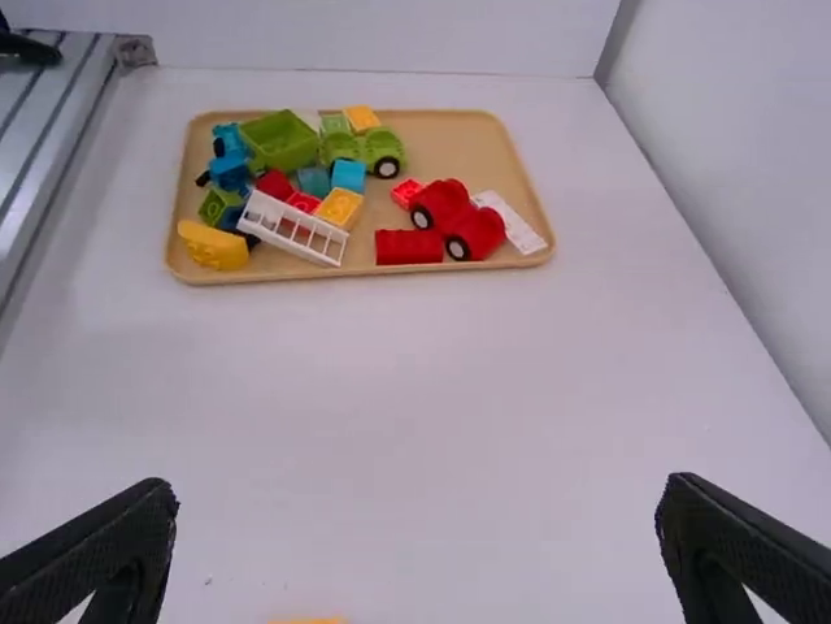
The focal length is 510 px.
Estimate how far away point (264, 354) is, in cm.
42.1
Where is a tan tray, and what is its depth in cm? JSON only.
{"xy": [465, 146], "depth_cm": 62.0}
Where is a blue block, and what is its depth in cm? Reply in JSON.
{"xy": [347, 172], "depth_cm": 52.5}
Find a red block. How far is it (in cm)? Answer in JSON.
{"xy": [396, 246], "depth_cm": 48.0}
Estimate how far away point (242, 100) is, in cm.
64.1
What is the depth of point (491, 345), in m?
0.45
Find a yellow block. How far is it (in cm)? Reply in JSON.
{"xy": [221, 250], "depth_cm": 44.4}
